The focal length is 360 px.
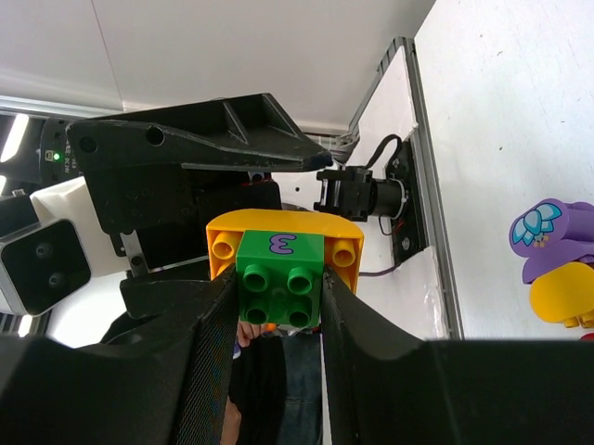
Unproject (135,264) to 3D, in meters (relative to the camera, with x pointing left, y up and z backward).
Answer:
(0.095, -0.022, -0.214)

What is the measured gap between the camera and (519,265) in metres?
0.363

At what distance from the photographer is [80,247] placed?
20.8cm

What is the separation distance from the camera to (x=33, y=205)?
0.630 feet

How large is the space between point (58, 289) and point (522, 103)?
0.440m

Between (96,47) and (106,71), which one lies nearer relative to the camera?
(96,47)

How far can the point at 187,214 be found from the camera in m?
0.206

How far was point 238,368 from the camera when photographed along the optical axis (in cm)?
103.7

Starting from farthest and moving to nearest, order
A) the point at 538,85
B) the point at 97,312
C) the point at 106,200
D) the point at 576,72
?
the point at 97,312 → the point at 538,85 → the point at 576,72 → the point at 106,200

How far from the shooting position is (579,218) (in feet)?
0.926

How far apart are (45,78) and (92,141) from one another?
75.6cm

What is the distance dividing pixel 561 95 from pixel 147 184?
1.201 ft

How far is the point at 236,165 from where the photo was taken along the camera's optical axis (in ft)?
0.497

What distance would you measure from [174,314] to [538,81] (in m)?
0.417

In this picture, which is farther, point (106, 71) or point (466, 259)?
point (106, 71)

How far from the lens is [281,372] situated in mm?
1101

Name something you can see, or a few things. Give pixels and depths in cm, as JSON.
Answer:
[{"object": "yellow-orange brick", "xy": [278, 225], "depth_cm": 15.2}, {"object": "green brick", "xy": [281, 278], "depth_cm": 13.2}]

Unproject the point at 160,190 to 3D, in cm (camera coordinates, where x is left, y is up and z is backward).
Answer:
(7.4, 2.0, -19.7)
